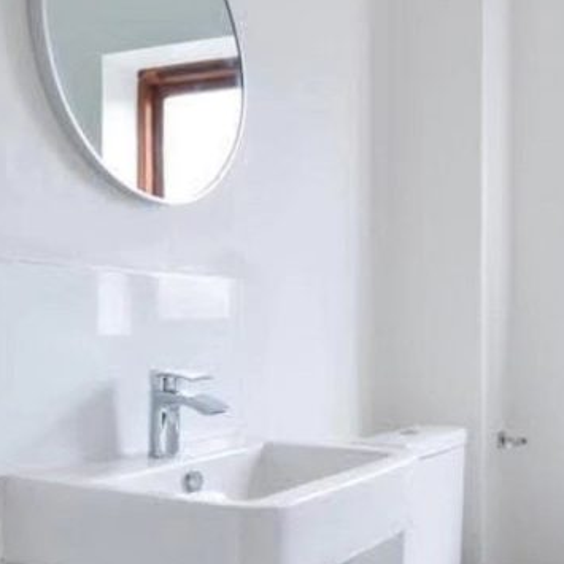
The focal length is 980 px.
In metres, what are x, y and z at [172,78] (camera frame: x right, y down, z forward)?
(-0.19, -0.34, 1.71)

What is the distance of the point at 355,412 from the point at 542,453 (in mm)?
707

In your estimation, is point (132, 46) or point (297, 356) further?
point (297, 356)

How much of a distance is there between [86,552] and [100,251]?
478mm

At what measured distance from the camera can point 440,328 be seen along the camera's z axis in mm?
2538

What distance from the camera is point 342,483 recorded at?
4.43 ft

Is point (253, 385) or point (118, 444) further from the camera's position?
point (253, 385)

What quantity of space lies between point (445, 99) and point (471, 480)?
38.5 inches

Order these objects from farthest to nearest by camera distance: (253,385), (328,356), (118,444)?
(328,356)
(253,385)
(118,444)

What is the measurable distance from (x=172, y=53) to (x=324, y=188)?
2.05ft

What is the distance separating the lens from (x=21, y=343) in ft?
4.39

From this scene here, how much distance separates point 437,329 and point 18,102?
1.45 meters

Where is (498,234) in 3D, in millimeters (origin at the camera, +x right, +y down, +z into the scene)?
(591, -127, 2712)

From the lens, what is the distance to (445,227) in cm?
255

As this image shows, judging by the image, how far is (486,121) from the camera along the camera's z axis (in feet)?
8.43

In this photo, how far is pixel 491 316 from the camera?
264 centimetres

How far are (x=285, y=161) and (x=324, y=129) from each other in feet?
0.73

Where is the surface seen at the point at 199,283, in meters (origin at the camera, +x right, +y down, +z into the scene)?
(-0.15, 0.00, 1.73)

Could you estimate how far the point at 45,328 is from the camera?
138 centimetres

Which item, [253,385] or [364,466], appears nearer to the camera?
[364,466]

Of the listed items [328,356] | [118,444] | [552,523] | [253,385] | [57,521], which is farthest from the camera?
[552,523]

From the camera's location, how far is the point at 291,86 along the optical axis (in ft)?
6.89

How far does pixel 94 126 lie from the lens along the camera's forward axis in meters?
1.50
